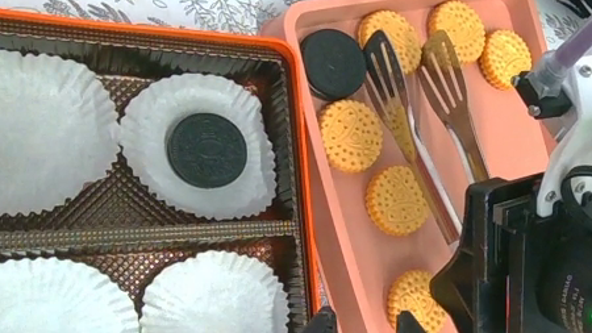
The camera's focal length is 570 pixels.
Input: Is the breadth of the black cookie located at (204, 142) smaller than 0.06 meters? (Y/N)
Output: Y
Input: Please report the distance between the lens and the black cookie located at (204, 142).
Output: 34.0 centimeters from the camera.
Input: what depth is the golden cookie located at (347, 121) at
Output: The golden cookie located at (347, 121) sits about 37.3 centimeters away.
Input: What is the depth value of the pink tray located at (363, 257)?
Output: Somewhere near 38.4 centimeters.
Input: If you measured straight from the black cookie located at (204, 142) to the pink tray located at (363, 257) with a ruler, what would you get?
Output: I'd say 12.6 centimeters.
